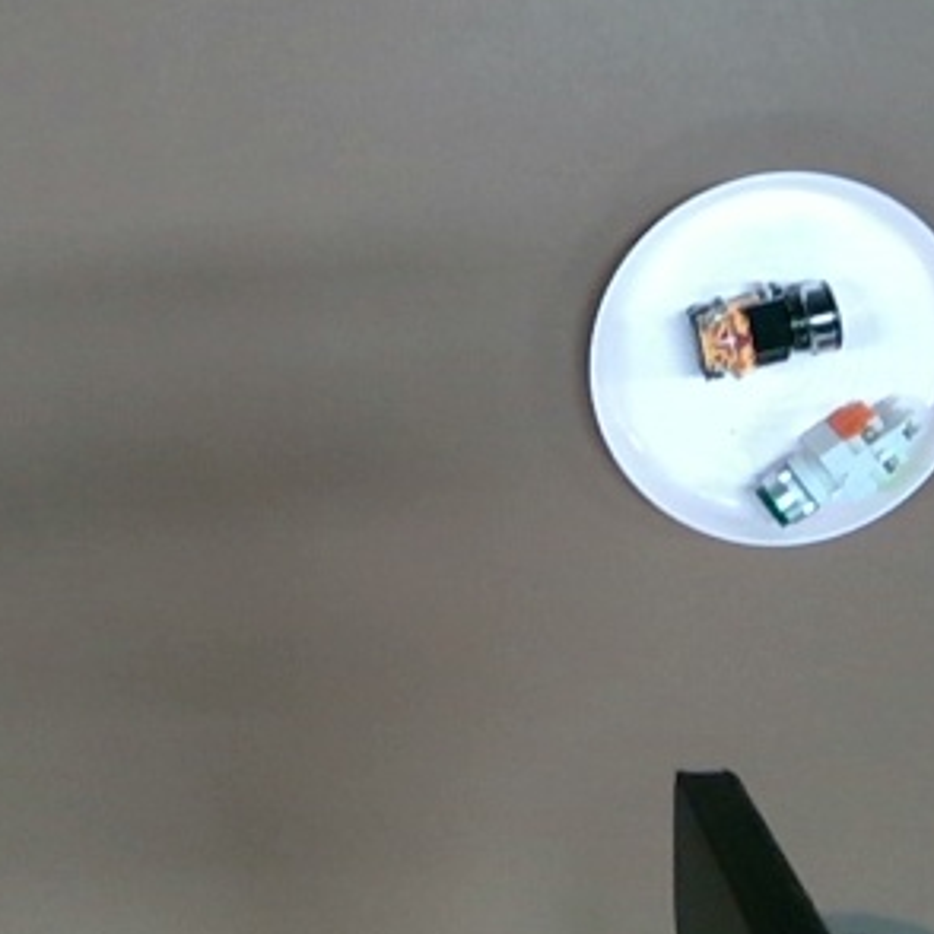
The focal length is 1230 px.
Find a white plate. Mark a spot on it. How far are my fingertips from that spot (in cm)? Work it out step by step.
Where the fingertips would meet: at (310, 799), depth ~ 16.4 cm
White plate: at (690, 439), depth ~ 61.9 cm
Ahead = object depth - fingertip depth = 61.9 - 16.4 = 45.5 cm
Right of the fingertips ~ 16.1 cm
Down from the fingertips ~ -1.5 cm
Straight-line distance = sqrt(ahead**2 + right**2 + down**2) = sqrt(45.5**2 + 16.1**2 + (-1.5)**2) = 48.3 cm
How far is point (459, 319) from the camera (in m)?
0.622
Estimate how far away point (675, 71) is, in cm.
59.0
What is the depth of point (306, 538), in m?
0.651
